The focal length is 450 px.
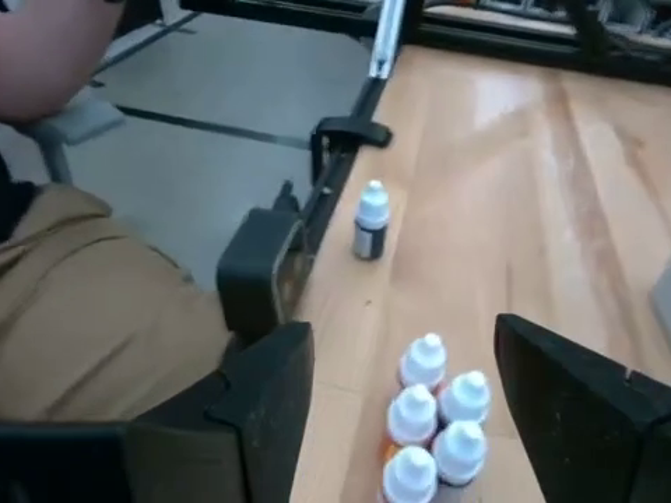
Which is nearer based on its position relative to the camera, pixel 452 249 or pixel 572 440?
pixel 572 440

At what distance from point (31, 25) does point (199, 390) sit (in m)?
0.503

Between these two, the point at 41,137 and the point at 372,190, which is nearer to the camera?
the point at 372,190

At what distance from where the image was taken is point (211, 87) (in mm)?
2110

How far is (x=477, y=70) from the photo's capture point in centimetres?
48.3

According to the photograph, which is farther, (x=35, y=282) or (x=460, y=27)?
(x=460, y=27)

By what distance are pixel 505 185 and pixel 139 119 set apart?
186.0cm

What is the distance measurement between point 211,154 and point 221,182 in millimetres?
193

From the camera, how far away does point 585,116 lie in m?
0.417

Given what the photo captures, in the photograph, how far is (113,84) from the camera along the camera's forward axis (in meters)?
2.093

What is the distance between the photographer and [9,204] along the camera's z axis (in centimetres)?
50.6

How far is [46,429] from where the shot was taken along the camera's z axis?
0.037 m

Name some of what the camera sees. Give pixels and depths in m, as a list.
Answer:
- seated person (39, 252): 0.487 m

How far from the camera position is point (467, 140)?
0.373 metres

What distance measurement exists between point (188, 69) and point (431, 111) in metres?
2.135

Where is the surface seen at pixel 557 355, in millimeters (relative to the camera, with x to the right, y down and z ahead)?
(40, 19, 78)

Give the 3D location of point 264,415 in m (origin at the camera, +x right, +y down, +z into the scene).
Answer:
(-0.011, 0.025, 0.069)

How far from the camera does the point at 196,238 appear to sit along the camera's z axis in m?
1.370
